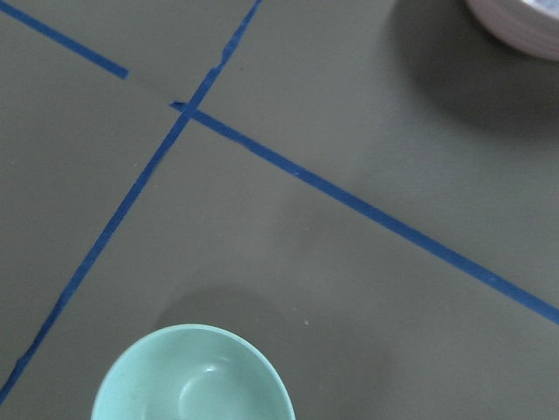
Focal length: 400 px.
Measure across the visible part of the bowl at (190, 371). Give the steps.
Actual span ≈ 11.0 cm
Opposite edges: (108, 372), (276, 372)
Apparent span = 276 - 108 = 168 px
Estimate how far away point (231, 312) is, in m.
0.316
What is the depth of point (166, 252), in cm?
33.1
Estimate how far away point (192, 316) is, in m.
0.319
